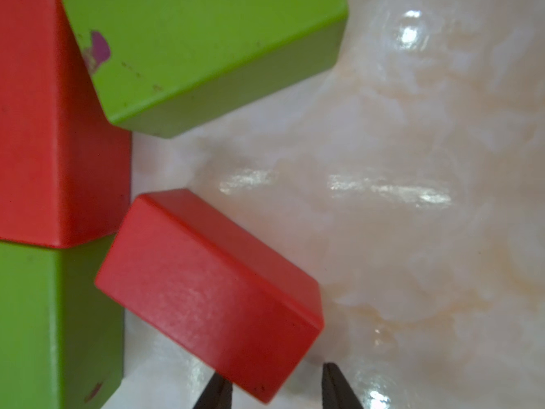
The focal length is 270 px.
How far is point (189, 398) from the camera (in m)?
0.115
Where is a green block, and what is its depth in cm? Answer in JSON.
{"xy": [188, 53], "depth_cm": 6.4}
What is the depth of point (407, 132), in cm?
9.2
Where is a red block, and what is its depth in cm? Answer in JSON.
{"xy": [191, 272], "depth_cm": 7.0}
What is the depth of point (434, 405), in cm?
10.6
